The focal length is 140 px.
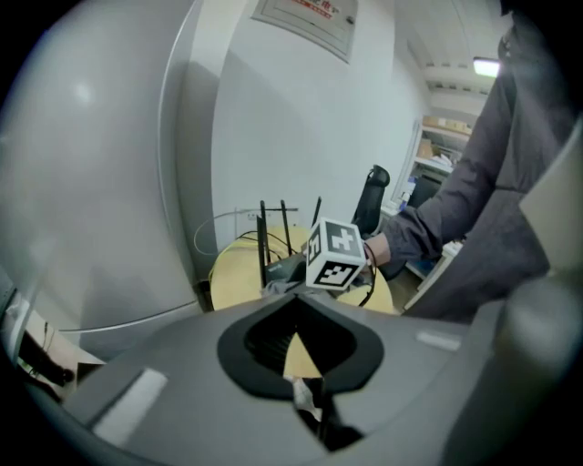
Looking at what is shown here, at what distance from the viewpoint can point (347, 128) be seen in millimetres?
552

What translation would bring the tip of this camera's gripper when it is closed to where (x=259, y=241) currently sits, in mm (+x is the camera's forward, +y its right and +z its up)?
(132, -72, 36)

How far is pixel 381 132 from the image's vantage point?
64.1cm

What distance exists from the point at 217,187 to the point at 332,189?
0.555 m

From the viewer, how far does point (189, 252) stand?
66.6 cm

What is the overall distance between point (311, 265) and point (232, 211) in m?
0.471

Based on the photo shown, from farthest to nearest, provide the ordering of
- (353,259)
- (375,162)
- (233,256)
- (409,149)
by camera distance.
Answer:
(409,149)
(375,162)
(233,256)
(353,259)

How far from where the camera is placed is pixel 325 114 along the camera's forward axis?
477 millimetres

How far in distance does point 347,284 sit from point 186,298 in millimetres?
382

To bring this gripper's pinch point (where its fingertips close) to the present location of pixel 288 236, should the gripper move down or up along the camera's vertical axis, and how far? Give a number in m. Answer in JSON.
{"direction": "up", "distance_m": 0.041}

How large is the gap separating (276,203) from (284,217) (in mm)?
287

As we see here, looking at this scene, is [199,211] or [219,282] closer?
[219,282]

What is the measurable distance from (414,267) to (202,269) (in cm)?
208.7

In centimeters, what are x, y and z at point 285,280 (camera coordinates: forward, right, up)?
(29.6, -2.0, -11.0)

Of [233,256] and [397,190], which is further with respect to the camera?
[397,190]

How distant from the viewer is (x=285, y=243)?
54.6 centimetres

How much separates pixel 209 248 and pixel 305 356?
680 millimetres

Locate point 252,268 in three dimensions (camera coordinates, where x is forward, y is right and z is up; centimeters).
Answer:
(40.1, -12.7, -11.0)

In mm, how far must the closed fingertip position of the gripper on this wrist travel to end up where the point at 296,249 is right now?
410

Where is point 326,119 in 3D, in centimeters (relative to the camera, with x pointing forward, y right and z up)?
(49.2, 13.9, 49.0)

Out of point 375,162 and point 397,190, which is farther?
point 397,190

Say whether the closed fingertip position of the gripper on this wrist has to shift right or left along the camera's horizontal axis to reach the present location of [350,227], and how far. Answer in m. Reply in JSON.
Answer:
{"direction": "right", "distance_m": 0.073}

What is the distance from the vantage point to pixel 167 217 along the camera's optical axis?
0.619 ft

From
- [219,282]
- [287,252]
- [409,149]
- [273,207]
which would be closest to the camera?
[219,282]

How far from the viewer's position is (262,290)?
0.912ft

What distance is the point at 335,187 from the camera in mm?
705

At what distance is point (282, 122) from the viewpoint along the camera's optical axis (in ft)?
1.434
